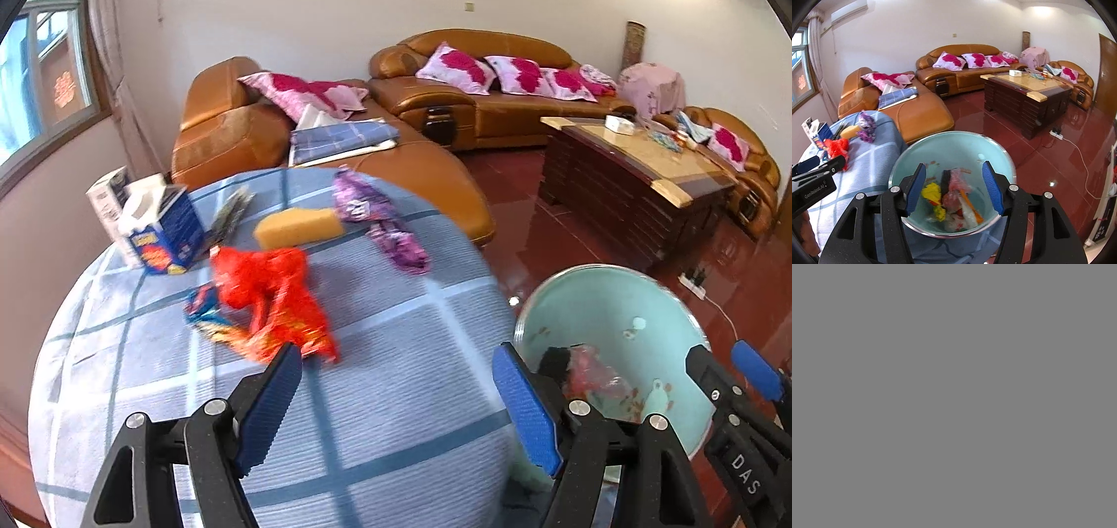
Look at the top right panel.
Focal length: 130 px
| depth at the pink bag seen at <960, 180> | 279 millimeters |
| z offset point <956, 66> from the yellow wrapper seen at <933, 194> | 1606 millimeters |
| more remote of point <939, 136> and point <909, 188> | point <939, 136> |
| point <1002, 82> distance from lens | 1097 millimeters |
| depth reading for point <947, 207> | 275 millimeters |
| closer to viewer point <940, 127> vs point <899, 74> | point <940, 127> |
